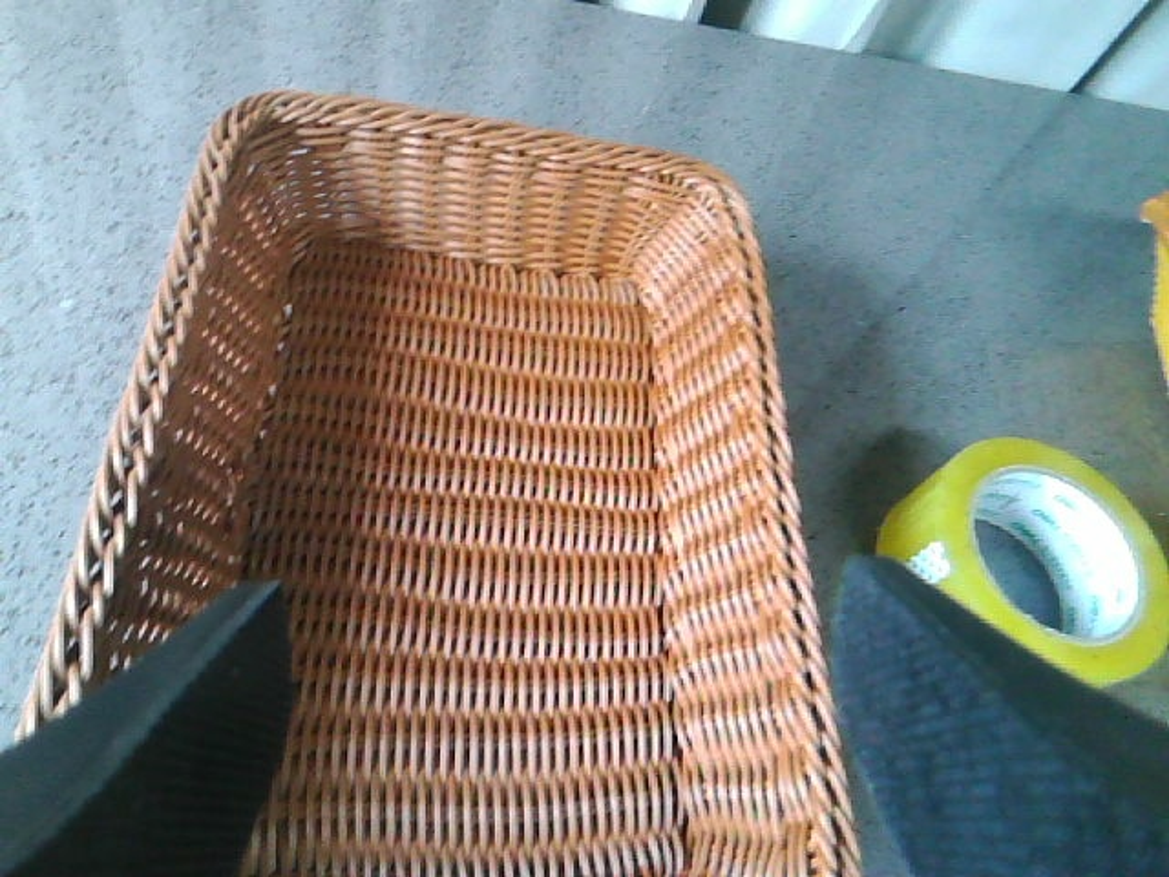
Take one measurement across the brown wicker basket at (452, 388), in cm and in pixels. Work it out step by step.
Actual span ≈ 24.0 cm
Edge pixels: (95, 483), (790, 486)
Apparent span = √((790 − 95)² + (486 − 483)²) = 695 px
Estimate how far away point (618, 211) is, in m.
0.434
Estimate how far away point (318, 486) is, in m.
0.359
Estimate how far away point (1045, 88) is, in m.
0.666
